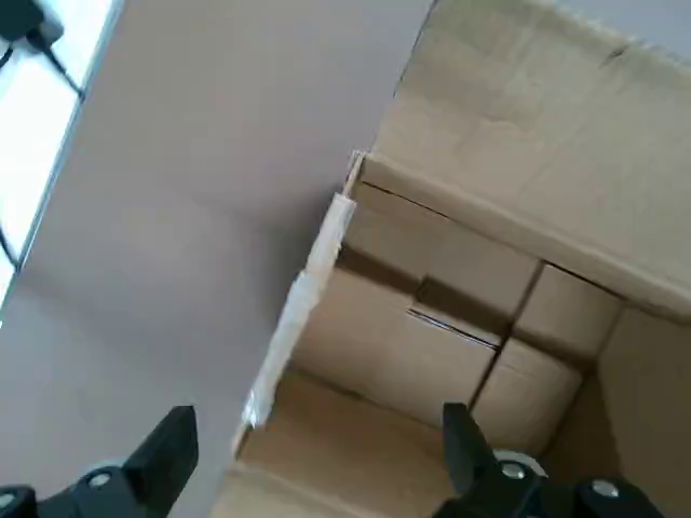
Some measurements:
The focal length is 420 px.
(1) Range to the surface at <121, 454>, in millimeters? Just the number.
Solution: 492
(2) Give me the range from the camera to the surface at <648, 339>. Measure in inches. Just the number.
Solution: 16.9
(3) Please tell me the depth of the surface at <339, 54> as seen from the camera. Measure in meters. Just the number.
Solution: 0.441
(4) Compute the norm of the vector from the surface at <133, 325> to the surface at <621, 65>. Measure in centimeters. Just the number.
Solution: 49.4
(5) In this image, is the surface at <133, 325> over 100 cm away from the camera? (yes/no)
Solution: No.
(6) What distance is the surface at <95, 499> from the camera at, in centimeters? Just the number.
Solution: 8.9
